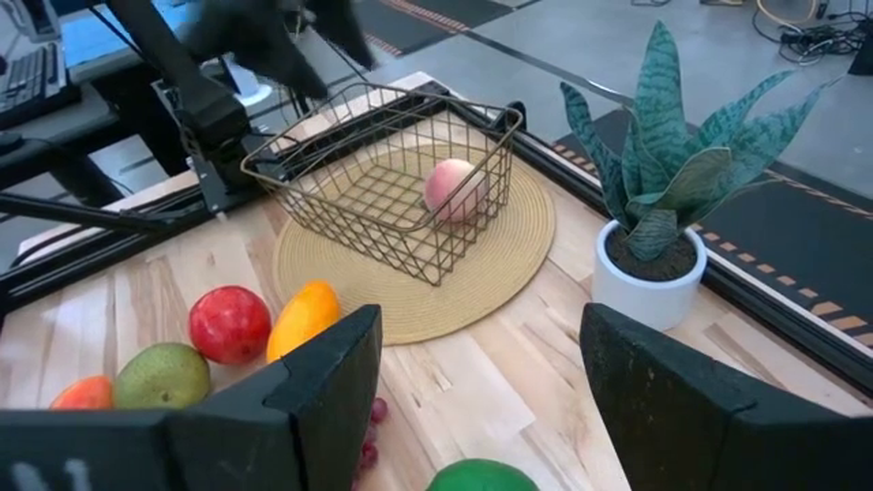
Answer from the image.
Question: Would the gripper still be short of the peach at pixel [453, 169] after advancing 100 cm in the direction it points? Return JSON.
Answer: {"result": false}

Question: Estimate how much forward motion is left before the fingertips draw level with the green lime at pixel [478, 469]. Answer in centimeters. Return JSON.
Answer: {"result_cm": 14.2}

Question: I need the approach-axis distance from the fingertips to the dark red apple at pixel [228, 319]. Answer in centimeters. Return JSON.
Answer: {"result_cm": 29.7}

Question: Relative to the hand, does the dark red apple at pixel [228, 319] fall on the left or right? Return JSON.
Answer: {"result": "left"}

